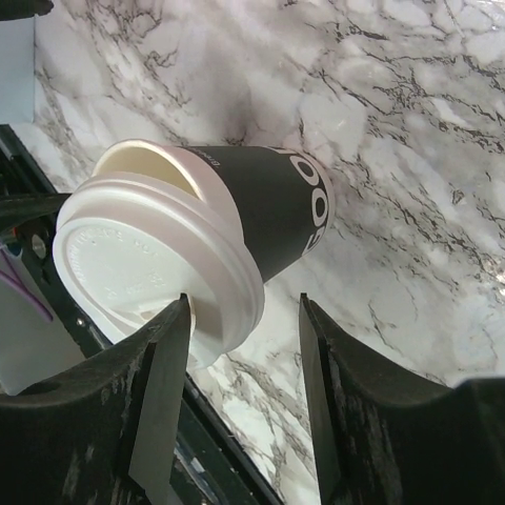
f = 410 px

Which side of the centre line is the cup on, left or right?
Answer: Left
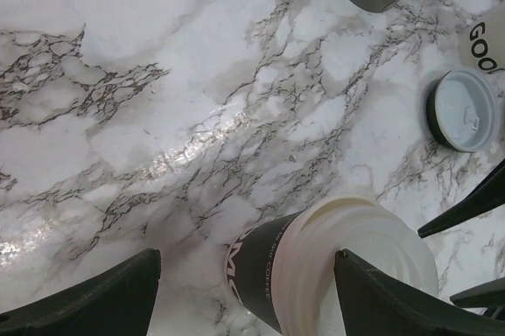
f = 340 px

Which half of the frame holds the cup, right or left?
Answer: Right
